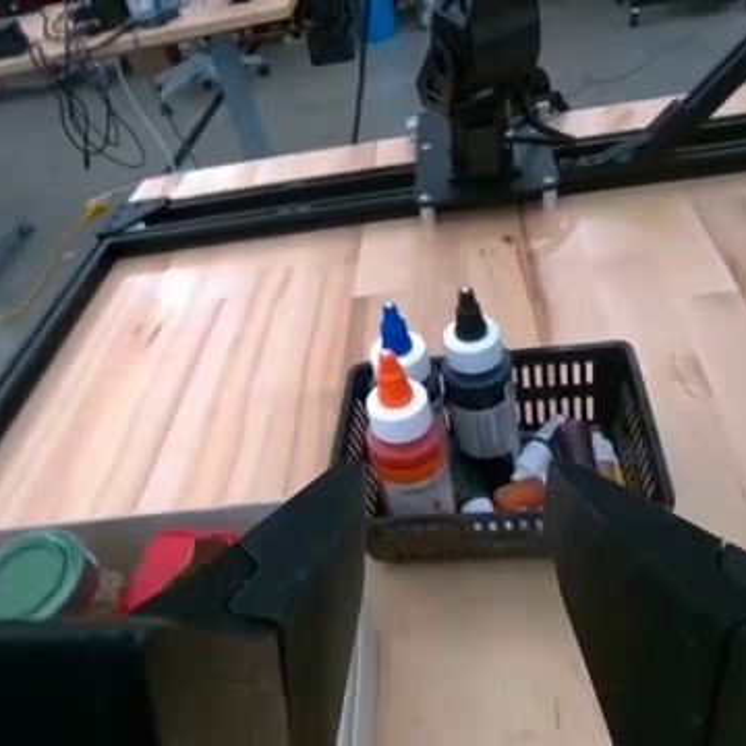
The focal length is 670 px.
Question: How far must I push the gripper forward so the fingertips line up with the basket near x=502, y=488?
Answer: Approx. 7.8 in.

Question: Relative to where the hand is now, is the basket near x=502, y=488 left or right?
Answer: Right, as far as I can tell.

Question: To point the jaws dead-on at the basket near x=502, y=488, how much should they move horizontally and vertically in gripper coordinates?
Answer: Move 1.6 in right and 4.3 in down.

